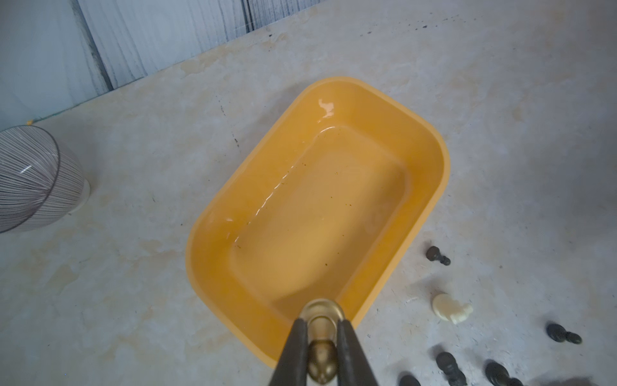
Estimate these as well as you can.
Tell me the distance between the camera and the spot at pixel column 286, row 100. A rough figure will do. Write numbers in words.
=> Twenty-nine centimetres
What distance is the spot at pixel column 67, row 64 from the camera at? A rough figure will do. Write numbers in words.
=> Twenty-eight centimetres
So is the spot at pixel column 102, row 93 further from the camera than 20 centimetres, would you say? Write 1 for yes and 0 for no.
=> 1
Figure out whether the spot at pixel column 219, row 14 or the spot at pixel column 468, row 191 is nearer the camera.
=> The spot at pixel column 468, row 191
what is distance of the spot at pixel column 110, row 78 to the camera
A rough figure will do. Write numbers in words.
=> Thirty-one centimetres
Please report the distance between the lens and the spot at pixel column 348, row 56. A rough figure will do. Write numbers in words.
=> Thirty-one centimetres
